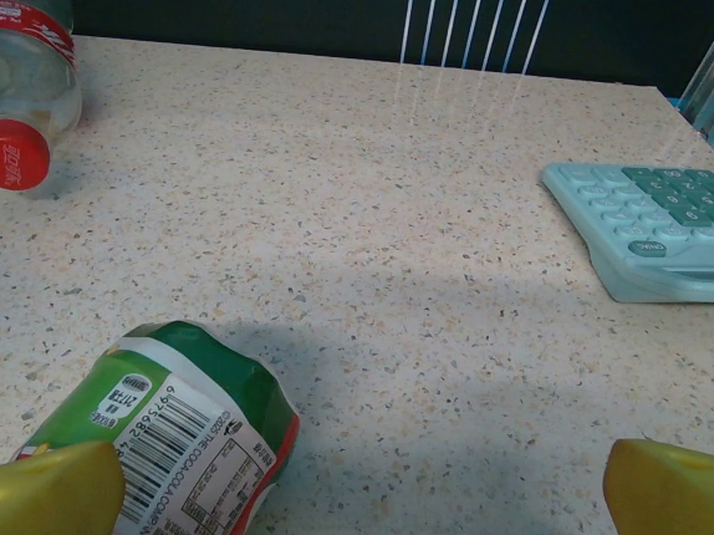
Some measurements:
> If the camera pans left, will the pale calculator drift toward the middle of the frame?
no
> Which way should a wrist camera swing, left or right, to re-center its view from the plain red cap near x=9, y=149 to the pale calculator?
right
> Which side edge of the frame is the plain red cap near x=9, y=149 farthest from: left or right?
right
